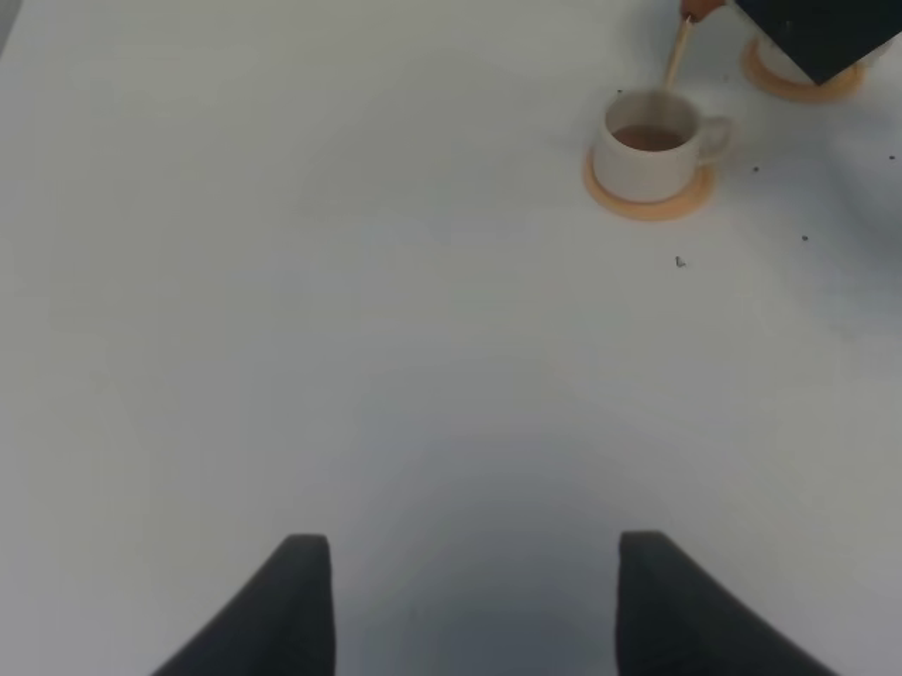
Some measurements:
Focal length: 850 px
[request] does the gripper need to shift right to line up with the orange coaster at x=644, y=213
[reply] yes
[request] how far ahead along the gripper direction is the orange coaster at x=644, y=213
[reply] 257 mm.
